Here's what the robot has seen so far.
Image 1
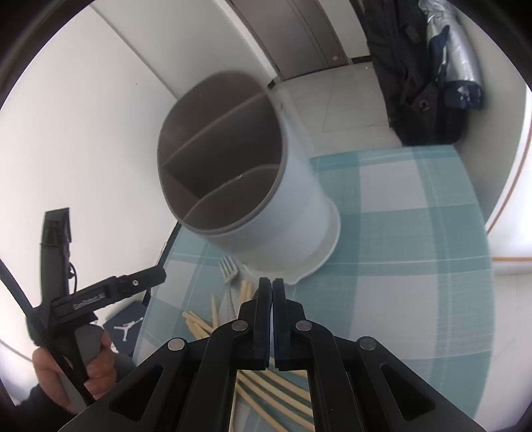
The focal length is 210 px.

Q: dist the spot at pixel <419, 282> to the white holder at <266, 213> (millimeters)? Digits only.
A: 141
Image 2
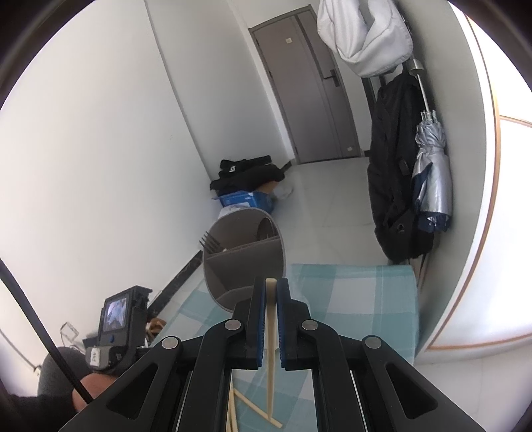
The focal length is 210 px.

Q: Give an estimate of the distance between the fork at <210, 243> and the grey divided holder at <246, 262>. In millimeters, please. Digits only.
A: 58
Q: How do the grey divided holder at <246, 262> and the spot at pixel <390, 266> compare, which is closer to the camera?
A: grey divided holder at <246, 262>
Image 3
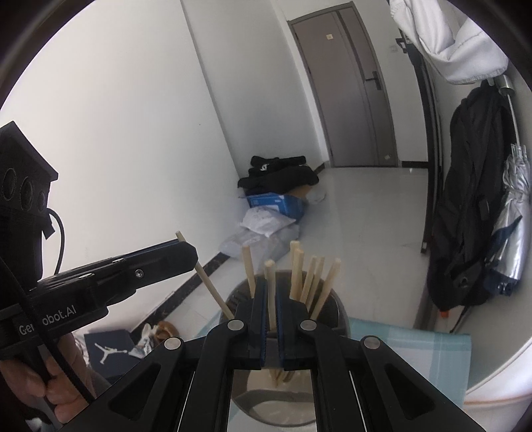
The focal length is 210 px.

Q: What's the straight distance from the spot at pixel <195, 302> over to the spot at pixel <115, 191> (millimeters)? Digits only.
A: 729
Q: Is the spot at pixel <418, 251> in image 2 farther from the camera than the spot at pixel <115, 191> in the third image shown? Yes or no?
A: No.
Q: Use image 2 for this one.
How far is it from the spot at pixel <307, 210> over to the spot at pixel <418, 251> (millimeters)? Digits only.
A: 1098
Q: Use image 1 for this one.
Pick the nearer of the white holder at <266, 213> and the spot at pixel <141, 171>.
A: white holder at <266, 213>
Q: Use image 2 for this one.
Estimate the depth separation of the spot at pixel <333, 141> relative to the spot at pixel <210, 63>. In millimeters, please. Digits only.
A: 924
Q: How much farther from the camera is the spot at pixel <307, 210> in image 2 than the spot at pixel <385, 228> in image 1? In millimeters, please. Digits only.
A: 1315
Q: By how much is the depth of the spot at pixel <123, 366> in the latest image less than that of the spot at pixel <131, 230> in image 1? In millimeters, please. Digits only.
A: 363
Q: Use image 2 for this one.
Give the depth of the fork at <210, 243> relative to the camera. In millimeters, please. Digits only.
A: 278
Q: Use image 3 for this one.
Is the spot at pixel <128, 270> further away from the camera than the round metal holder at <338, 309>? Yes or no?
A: No.
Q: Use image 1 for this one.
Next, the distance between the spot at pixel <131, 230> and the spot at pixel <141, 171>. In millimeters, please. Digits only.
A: 321
